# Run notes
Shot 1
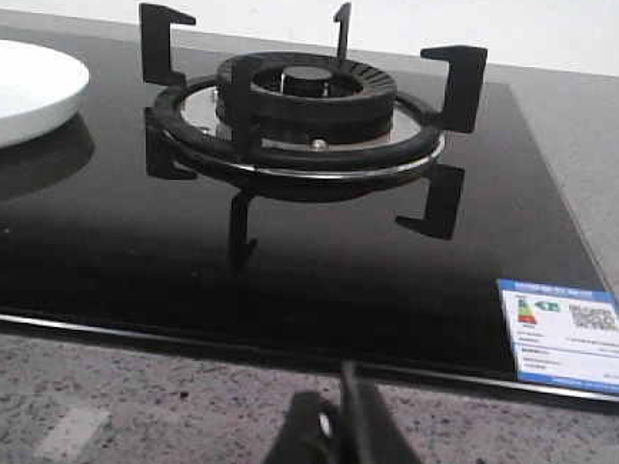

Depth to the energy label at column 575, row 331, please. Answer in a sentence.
I'd estimate 259 mm.

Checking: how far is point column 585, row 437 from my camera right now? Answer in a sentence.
That's 219 mm.

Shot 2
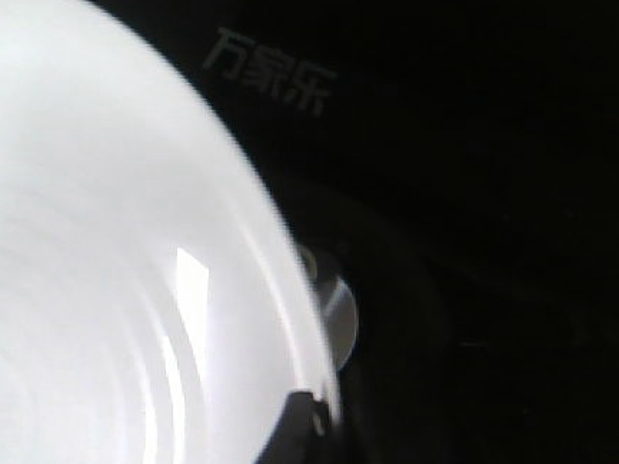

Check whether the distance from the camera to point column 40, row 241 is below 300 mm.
Yes.

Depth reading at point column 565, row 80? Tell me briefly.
199 mm from the camera.

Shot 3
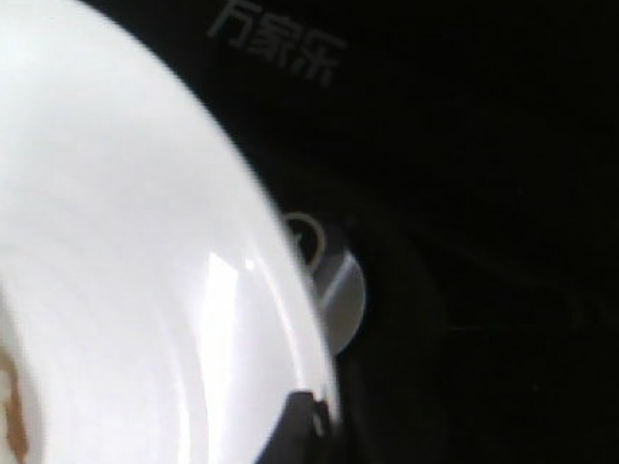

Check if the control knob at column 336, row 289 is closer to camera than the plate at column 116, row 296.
No.

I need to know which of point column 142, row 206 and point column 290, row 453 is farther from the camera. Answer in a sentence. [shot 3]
Point column 142, row 206 is farther.

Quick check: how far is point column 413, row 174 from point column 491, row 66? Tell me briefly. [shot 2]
Somewhere around 38 mm.

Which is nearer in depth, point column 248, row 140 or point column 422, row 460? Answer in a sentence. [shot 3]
It looks like point column 422, row 460 is nearer.

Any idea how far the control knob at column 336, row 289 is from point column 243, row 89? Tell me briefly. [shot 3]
Around 71 mm, point to point.

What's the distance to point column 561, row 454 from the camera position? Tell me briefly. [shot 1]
About 211 mm from the camera.

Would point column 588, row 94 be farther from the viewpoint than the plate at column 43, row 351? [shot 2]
Yes.

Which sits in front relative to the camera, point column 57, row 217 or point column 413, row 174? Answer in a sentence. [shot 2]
That's point column 57, row 217.

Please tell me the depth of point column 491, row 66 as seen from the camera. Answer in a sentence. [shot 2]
Point column 491, row 66 sits about 204 mm away.

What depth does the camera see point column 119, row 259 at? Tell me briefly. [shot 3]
145 mm from the camera.

